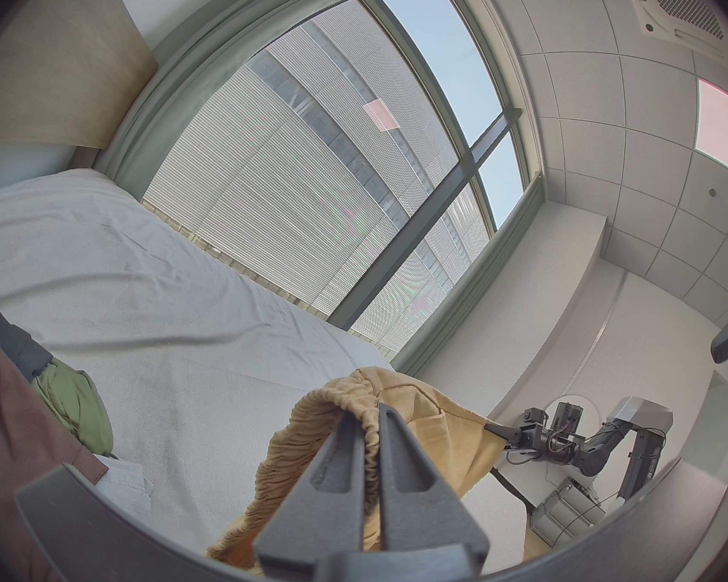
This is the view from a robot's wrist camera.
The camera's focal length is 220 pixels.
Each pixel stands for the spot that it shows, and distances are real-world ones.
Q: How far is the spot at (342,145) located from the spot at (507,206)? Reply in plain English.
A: The vector from the spot at (342,145) to the spot at (507,206) has a length of 188.8cm.
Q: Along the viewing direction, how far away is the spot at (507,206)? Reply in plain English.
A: The z-distance from the camera to the spot at (507,206) is 202.5cm.
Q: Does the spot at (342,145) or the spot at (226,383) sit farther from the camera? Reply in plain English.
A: In terms of distance to the camera, between the spot at (342,145) and the spot at (226,383) the larger belongs to the spot at (342,145).
